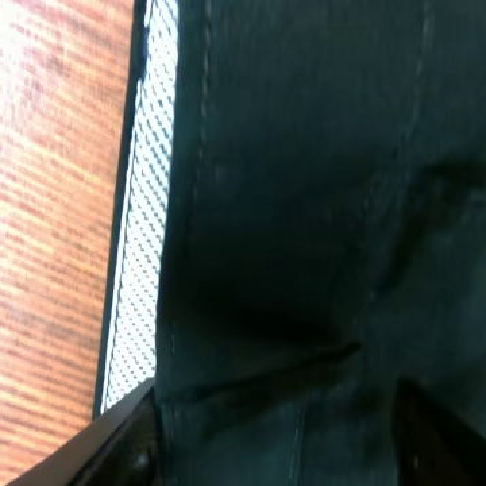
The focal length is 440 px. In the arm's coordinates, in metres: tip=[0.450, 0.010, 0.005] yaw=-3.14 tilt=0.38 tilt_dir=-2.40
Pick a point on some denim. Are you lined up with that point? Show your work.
Denim: pixel (440, 216)
Spot straight below the gripper: (265, 370)
Gap right in the picture ~ 0.048 m
Gap up in the picture ~ 0.036 m
Picture right, in the arm's axes = (cos(yaw), sin(yaw)) = (cos(-3.14), sin(-3.14)) = (-1.000, -0.002)
Picture up, in the arm's axes = (-sin(yaw), cos(yaw)) = (0.002, -1.000)
Move = gap right * picture right + gap up * picture up = 0.048 * (-1.000, -0.002) + 0.036 * (0.002, -1.000) = (-0.048, -0.036) m
Goal = tip + move = (0.450, 0.010) + (-0.048, -0.036) = (0.402, -0.026) m
Distance to move = sqrt((-0.048)**2 + (-0.036)**2) = 0.060 m
Lined up (within 0.02 m)? 0.060 >= 0.02, so no
